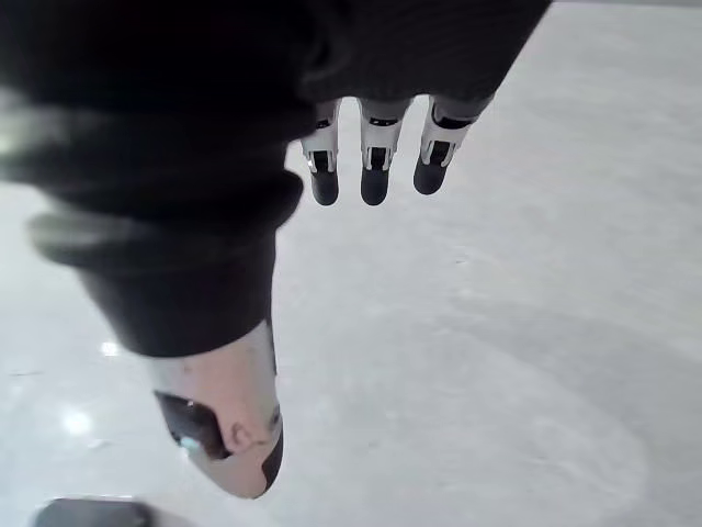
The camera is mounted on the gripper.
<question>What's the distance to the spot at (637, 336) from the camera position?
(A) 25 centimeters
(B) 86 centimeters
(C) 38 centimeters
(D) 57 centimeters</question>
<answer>(A)</answer>
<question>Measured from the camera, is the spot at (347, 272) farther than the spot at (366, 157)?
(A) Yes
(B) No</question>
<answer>(A)</answer>
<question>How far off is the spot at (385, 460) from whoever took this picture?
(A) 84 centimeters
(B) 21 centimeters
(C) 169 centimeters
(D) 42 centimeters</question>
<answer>(B)</answer>
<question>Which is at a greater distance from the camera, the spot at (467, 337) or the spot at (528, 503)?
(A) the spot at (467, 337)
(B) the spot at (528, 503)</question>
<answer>(A)</answer>
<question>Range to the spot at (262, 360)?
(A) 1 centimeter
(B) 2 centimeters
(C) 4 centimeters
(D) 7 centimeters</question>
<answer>(D)</answer>
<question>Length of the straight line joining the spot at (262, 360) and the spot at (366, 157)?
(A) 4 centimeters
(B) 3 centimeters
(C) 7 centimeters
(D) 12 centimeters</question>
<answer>(D)</answer>
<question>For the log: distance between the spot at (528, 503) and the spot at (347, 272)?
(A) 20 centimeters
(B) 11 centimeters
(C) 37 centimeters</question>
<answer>(A)</answer>
